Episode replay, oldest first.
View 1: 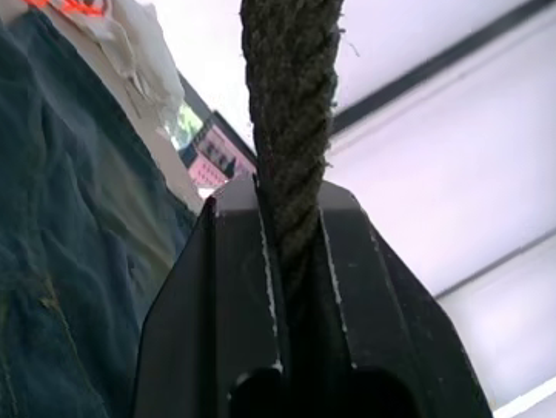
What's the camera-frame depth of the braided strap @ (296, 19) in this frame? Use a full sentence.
The photo places the braided strap @ (296, 19) at a depth of 68 mm.

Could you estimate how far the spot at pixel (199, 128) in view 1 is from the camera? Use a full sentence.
The z-distance from the camera to the spot at pixel (199, 128) in view 1 is 1031 mm.

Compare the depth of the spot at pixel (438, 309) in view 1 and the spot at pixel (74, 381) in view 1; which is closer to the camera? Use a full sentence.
Checking the spot at pixel (438, 309) in view 1 against the spot at pixel (74, 381) in view 1, the one with less depth is the spot at pixel (438, 309) in view 1.

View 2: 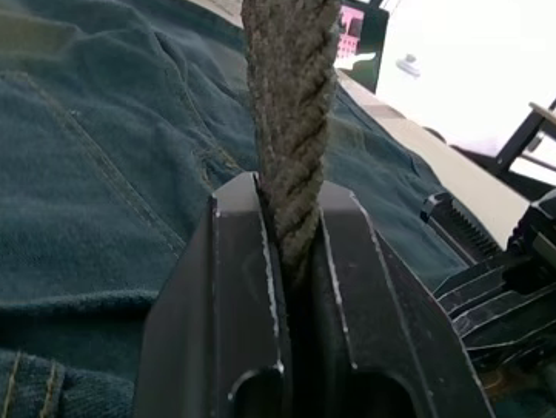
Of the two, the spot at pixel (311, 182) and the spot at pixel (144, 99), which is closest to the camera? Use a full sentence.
Between the spot at pixel (311, 182) and the spot at pixel (144, 99), the one that comes first in depth is the spot at pixel (311, 182).

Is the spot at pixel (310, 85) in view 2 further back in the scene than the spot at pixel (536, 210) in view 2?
no

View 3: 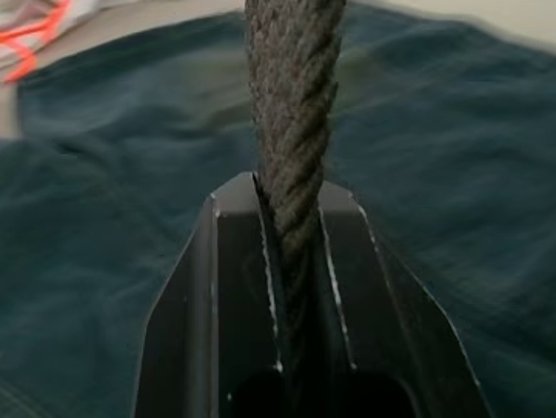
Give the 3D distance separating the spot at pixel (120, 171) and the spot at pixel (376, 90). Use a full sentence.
The actual distance between the spot at pixel (120, 171) and the spot at pixel (376, 90) is close to 151 mm.

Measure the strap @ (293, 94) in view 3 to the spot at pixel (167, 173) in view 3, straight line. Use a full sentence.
The vector from the strap @ (293, 94) in view 3 to the spot at pixel (167, 173) in view 3 has a length of 236 mm.

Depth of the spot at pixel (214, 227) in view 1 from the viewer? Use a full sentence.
The depth at the spot at pixel (214, 227) in view 1 is 73 mm.

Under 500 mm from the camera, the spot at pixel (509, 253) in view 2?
yes

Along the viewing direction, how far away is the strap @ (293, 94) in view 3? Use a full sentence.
The distance between the lens and the strap @ (293, 94) in view 3 is 67 mm.

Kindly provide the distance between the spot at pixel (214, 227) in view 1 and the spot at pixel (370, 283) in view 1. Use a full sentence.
The vector from the spot at pixel (214, 227) in view 1 to the spot at pixel (370, 283) in view 1 has a length of 19 mm.

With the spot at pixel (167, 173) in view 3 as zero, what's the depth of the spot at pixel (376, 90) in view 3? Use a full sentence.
Relative to the spot at pixel (167, 173) in view 3, the spot at pixel (376, 90) in view 3 is further back by 51 mm.

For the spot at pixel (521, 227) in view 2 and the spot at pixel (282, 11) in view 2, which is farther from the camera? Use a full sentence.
In terms of distance to the camera, between the spot at pixel (521, 227) in view 2 and the spot at pixel (282, 11) in view 2 the larger belongs to the spot at pixel (521, 227) in view 2.

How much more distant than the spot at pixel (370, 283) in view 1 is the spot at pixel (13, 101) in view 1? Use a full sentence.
The spot at pixel (13, 101) in view 1 is farther from the camera than the spot at pixel (370, 283) in view 1 by 237 mm.

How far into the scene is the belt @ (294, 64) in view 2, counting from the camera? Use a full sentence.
The camera is separated from the belt @ (294, 64) in view 2 by 69 mm.

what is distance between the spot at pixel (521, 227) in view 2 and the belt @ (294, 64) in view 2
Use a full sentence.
The vector from the spot at pixel (521, 227) in view 2 to the belt @ (294, 64) in view 2 has a length of 192 mm.

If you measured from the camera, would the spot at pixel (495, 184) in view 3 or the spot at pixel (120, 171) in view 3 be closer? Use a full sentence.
Between the spot at pixel (495, 184) in view 3 and the spot at pixel (120, 171) in view 3, the one more in the foreground is the spot at pixel (495, 184) in view 3.

